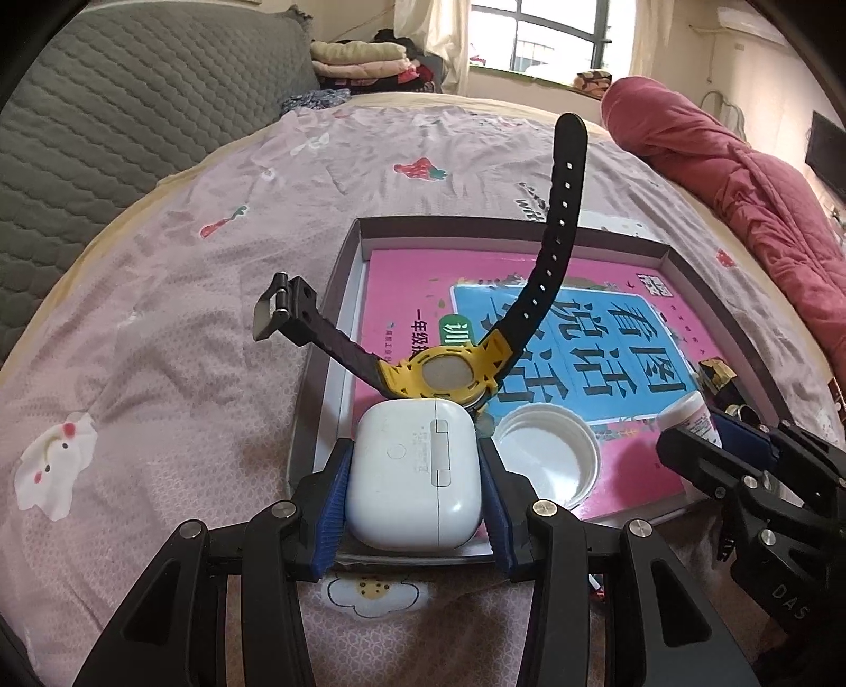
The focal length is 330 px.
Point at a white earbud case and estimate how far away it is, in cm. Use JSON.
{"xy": [415, 471], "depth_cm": 9.6}
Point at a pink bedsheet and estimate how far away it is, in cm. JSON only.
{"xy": [175, 317], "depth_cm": 17.6}
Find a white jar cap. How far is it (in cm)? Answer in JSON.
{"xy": [548, 457], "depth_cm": 12.6}
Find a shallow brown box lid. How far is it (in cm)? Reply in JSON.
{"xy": [339, 296], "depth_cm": 18.5}
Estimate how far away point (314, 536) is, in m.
0.069
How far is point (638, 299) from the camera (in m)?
0.222
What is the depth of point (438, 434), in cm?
10.6
